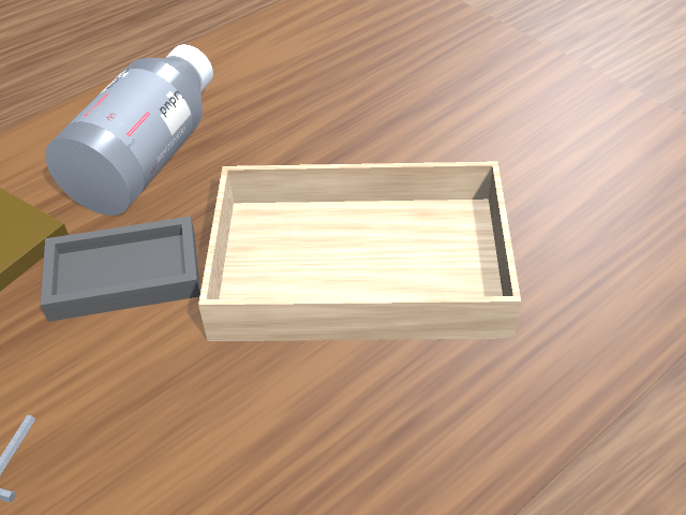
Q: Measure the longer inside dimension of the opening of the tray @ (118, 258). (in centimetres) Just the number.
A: 7
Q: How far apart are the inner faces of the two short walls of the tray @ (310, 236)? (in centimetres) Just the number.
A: 14
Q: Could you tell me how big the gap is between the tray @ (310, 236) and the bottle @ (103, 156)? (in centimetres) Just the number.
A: 4
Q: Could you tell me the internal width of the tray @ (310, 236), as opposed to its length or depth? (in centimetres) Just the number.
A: 9
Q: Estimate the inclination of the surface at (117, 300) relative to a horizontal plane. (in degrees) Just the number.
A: 90
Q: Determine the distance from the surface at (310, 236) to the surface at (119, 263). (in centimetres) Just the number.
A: 10
